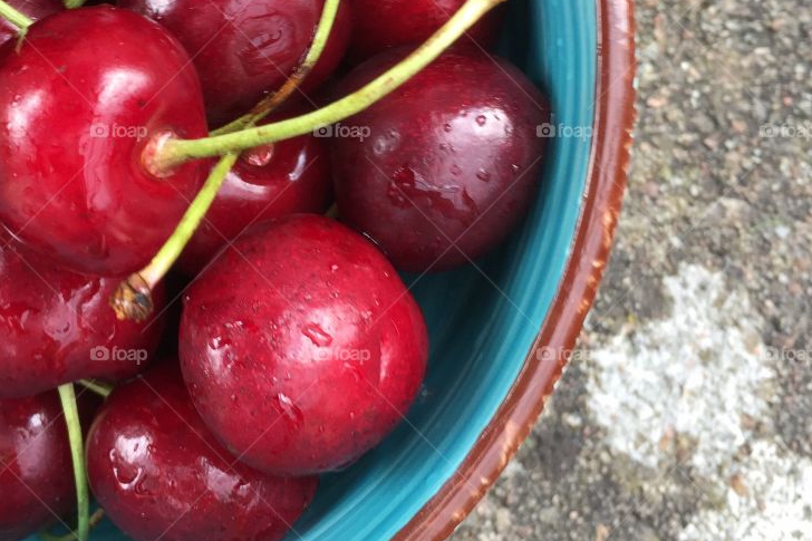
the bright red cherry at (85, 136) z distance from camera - 15.6 cm
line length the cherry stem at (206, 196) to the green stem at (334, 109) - 1.4 cm
